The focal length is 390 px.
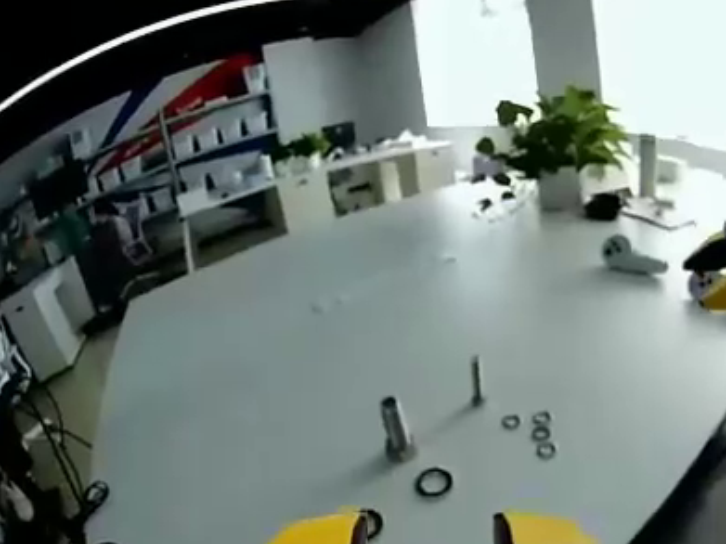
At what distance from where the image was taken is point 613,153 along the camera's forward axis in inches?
34.43

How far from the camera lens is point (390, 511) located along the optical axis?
289mm

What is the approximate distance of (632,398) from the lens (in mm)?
328

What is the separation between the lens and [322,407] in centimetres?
43.8

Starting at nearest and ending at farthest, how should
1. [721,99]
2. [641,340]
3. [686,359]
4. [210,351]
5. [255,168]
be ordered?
[686,359]
[641,340]
[210,351]
[721,99]
[255,168]

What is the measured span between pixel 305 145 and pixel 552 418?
11.301 feet

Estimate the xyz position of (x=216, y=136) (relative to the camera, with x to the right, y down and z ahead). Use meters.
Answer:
(-2.032, -1.897, 4.934)

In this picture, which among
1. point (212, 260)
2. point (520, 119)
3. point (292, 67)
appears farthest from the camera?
point (292, 67)

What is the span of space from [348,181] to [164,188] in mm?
2566

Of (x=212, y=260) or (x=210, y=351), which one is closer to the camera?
(x=210, y=351)

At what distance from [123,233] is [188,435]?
4.173 meters

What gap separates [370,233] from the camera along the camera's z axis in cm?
104.5

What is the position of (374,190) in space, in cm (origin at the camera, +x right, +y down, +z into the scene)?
(10.6, -90.2, 429.2)

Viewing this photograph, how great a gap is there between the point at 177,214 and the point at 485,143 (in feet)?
15.854

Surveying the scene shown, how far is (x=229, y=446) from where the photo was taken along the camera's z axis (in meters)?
0.409

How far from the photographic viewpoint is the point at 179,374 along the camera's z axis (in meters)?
0.592

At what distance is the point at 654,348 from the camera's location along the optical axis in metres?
0.390

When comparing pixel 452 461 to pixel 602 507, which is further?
pixel 452 461

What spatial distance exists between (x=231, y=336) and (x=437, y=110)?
4.155m

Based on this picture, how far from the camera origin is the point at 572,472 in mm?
273

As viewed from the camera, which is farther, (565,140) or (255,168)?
(255,168)

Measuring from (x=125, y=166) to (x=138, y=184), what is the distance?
0.353 m

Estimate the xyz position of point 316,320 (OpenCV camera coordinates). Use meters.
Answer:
(-0.077, 0.078, 0.646)
